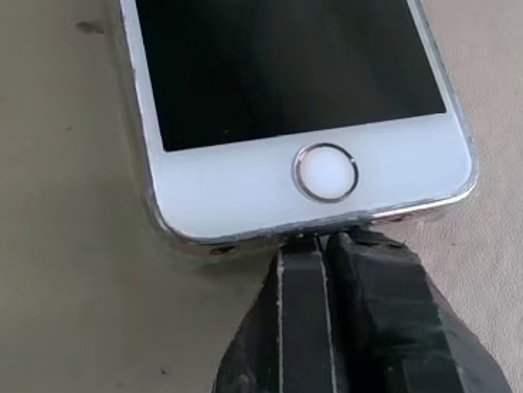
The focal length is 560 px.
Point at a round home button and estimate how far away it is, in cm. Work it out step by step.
Pixel: (325, 172)
Endpoints: (295, 173), (357, 173)
Apparent span = 357 − 295 = 62 px
Real span ≈ 1.1 cm
Depth = focal length × real span ÷ apparent span = 560 × 1.1 ÷ 62 = 9.9 cm
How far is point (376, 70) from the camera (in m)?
0.103
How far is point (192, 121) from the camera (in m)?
0.092
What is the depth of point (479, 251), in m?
0.111
